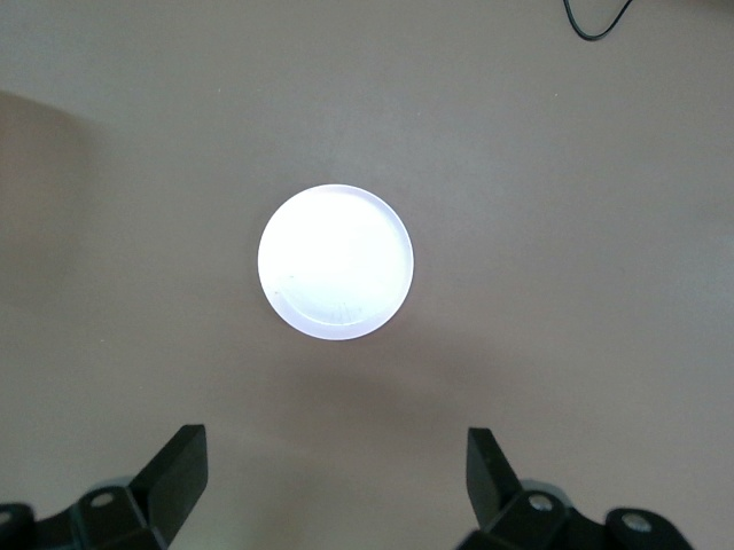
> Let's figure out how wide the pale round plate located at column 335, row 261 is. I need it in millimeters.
About 188 millimeters.
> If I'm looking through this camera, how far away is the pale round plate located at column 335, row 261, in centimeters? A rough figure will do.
About 54 centimeters.
